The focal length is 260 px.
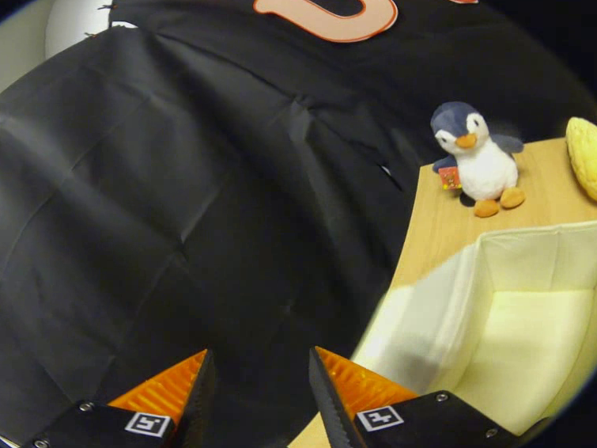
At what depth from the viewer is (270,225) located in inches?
29.74

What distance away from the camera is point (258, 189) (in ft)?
2.459

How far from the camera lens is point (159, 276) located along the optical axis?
57.3cm

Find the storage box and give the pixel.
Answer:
[524, 315]

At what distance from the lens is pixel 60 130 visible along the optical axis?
45.1 centimetres

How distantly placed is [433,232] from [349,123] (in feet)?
1.584

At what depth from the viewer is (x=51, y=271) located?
0.406 meters

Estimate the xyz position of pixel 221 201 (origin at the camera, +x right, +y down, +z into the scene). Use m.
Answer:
(-0.208, -0.074, 0.689)

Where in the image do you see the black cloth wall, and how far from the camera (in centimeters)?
[125,212], 54.5 centimeters

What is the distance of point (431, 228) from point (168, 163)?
0.671m

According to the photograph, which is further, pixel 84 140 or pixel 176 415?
pixel 84 140

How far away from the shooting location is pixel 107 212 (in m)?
0.518

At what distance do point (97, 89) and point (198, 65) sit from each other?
34.1cm

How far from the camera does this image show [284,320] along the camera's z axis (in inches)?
29.01

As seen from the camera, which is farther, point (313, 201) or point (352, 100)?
point (313, 201)

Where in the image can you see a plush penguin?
(477,158)

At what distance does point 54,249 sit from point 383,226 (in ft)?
3.377

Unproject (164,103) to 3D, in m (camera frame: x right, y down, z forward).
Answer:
(-0.378, -0.430, 0.625)

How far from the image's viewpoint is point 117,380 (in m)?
0.443

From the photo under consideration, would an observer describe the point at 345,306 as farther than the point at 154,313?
Yes
